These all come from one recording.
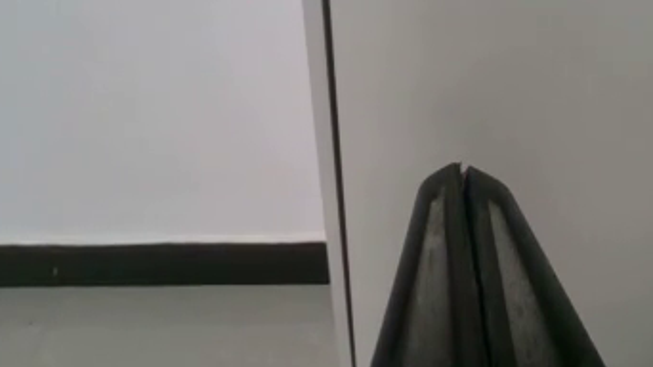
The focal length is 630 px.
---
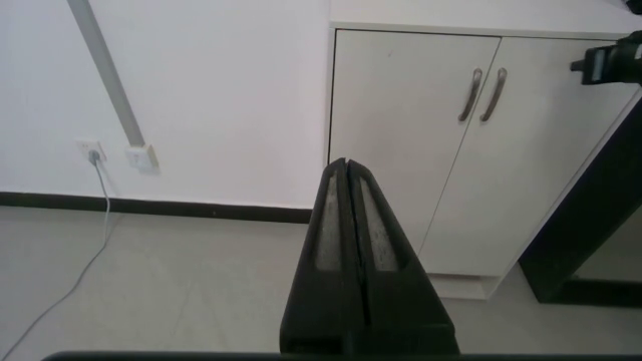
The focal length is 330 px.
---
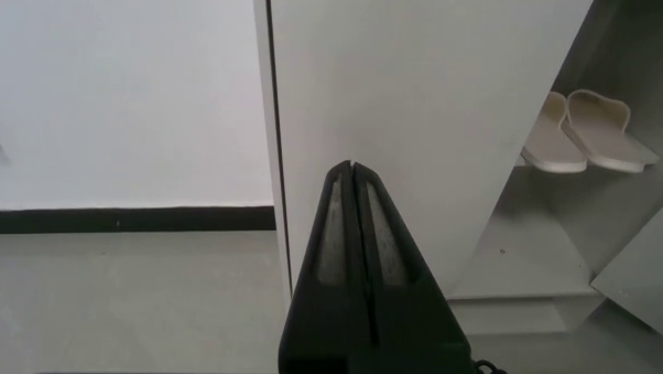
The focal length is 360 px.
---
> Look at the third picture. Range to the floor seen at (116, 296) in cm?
Depth: 61.0cm.
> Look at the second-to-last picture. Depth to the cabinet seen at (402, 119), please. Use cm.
Maybe 51.5cm.
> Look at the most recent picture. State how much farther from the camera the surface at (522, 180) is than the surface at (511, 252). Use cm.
About 11.6cm further away.
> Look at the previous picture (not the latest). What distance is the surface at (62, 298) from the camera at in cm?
It's about 87.2cm away.
